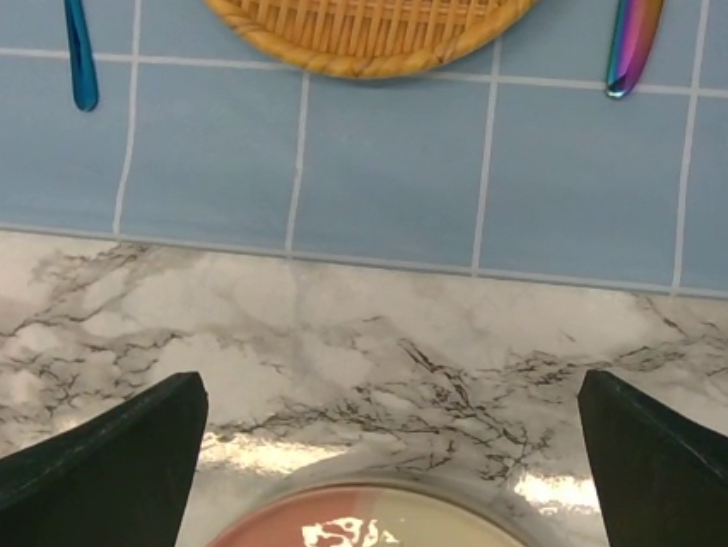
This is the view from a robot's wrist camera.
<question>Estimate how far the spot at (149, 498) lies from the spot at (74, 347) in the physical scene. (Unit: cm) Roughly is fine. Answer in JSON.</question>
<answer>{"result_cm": 24}</answer>
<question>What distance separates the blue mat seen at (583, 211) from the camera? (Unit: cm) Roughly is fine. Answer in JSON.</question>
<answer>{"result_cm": 28}</answer>
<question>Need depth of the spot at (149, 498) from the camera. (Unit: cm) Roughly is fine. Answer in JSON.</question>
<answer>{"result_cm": 12}</answer>
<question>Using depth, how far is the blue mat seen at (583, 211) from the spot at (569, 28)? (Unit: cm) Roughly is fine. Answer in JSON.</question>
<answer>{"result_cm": 8}</answer>
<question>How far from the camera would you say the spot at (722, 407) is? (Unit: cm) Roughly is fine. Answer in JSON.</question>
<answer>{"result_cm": 27}</answer>
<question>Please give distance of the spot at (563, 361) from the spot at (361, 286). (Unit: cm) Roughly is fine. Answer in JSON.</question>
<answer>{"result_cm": 9}</answer>
